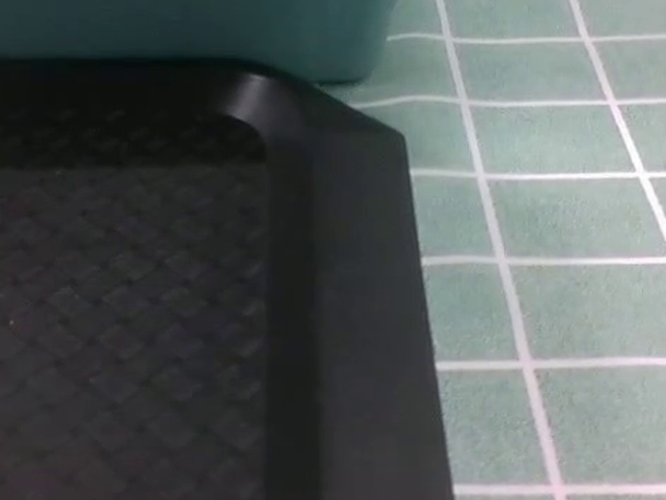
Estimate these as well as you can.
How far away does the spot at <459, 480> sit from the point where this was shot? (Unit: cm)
29.9 cm
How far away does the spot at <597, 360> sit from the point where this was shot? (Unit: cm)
32.9 cm
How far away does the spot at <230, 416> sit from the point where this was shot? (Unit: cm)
30.4 cm
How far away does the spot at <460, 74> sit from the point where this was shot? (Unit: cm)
43.1 cm
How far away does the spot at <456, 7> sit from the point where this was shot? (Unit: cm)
46.4 cm
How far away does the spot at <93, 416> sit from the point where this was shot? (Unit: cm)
30.2 cm
